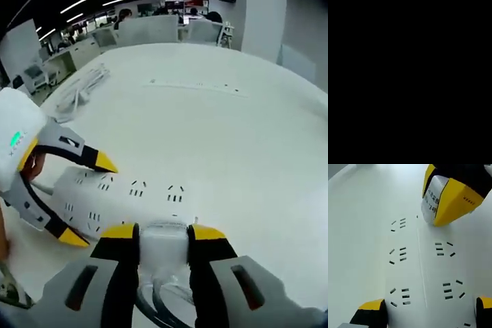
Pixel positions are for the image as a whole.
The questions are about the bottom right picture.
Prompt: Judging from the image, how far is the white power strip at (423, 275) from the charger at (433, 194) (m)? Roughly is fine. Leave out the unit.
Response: 0.08

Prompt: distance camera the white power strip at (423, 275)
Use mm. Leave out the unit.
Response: 101

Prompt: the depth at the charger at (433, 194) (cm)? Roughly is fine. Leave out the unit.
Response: 9

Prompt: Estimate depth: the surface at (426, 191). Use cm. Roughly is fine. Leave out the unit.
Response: 10

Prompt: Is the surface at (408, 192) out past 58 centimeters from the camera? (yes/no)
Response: no

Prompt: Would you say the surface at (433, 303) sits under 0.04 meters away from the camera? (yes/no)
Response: no

